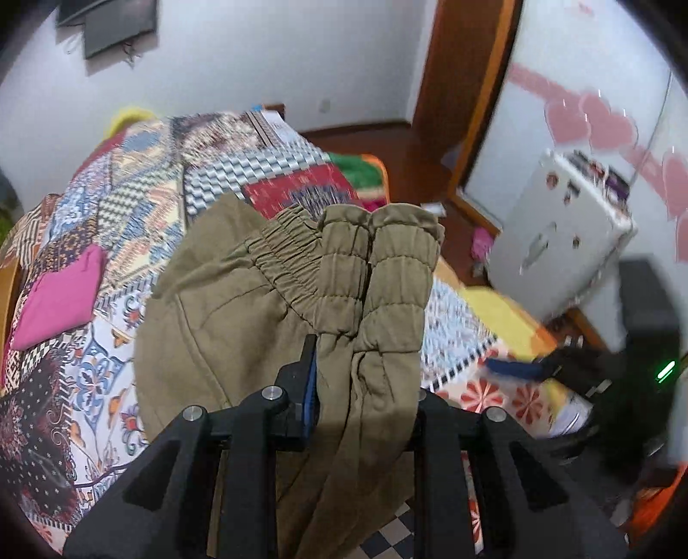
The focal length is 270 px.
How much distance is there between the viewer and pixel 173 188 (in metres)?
0.330

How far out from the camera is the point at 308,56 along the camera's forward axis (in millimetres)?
1214

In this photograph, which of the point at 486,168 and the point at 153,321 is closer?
the point at 153,321

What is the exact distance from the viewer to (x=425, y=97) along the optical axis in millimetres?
1734

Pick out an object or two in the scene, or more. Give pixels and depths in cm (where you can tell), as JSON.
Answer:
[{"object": "patchwork quilt", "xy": [142, 180], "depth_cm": 41.2}, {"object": "wooden door", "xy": [464, 86], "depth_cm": 139.5}, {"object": "folded pink garment", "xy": [60, 297]}, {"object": "white cabinet", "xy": [558, 241], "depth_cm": 59.9}]

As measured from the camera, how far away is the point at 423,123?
6.237ft

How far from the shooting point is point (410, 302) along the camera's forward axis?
3.22 inches

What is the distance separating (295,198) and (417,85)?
7.054ft

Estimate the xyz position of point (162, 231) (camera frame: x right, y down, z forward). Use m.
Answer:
(-0.240, -0.060, 0.283)

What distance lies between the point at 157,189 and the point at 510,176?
1292 millimetres

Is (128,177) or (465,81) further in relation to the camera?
(465,81)

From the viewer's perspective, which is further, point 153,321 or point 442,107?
point 442,107

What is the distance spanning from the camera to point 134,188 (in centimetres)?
40.1

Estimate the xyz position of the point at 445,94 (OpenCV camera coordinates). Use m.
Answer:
(0.774, -1.406, 1.570)

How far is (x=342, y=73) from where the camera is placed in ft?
4.719

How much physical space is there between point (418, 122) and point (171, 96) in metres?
1.895

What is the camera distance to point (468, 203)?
48.78 inches

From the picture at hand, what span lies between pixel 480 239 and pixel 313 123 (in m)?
1.376
